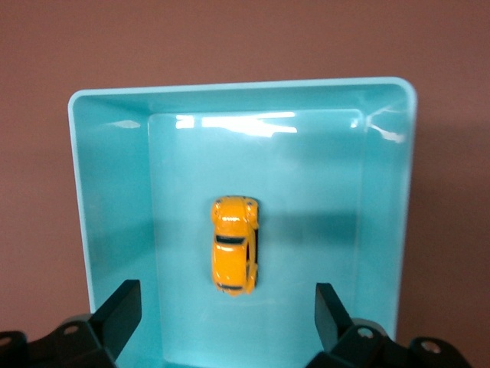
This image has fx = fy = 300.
<question>In this image, how far are the gripper's fingertips from the car at [235, 245]? (Unit: centimeters) Tell me briefly.</question>
<answer>About 11.7 cm.</answer>
